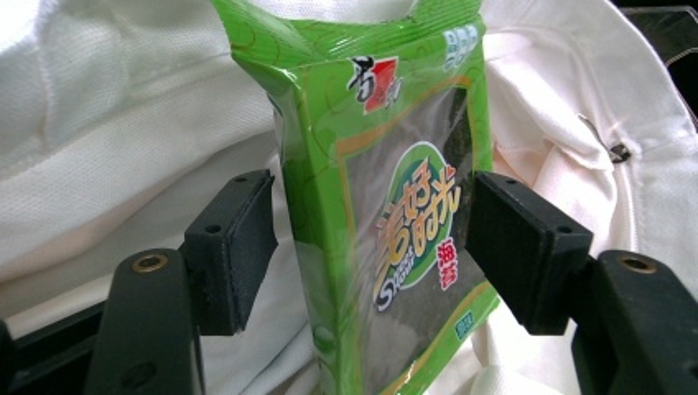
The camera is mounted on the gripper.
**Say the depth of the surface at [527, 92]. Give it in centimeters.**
The depth is 18.4cm.

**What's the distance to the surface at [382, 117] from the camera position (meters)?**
0.082m or so.

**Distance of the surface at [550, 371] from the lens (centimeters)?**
Maybe 17.2cm.

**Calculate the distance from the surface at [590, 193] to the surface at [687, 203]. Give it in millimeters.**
roughly 36mm

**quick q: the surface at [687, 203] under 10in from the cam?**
yes

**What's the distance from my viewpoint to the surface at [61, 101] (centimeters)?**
Roughly 7.1cm from the viewpoint.

